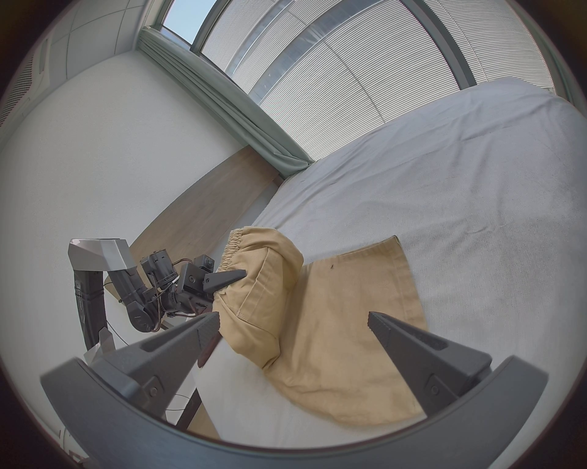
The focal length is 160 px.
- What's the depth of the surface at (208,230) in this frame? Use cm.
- 93.7 centimeters.
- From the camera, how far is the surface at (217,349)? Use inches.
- 14.5 inches.
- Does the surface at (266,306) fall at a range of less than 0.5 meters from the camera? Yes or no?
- Yes.
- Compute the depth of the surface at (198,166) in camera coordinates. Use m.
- 0.998 meters.
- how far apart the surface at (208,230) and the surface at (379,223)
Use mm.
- 954 millimeters.
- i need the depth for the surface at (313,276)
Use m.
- 0.329 meters.
